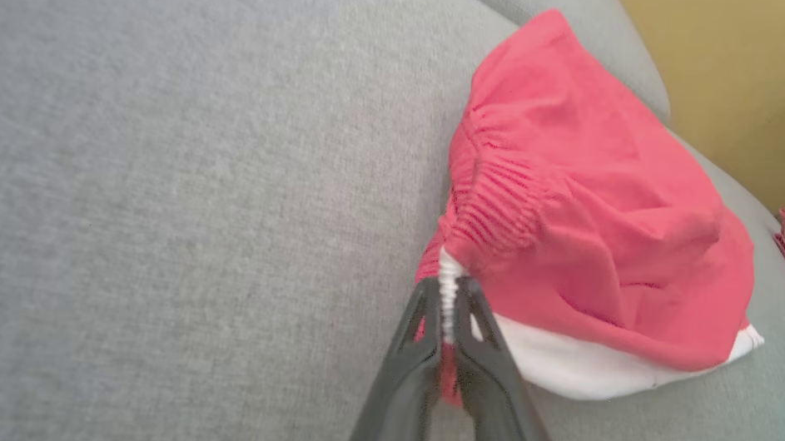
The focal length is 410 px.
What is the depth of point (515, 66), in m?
0.19
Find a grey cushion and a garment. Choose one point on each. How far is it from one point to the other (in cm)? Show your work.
Grey cushion: at (191, 93), depth: about 14.5 cm
Garment: at (606, 312), depth: about 16.1 cm
Gap in the image plane: about 17.6 cm
Depth gap = 16.1 - 14.5 = 1.6 cm
Straight-line distance = sqrt(gap in the image plane^2 + depth gap^2) = sqrt(17.6^2 + 1.6^2) = 17.7 cm
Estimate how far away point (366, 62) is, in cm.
20.6
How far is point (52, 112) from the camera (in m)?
0.12
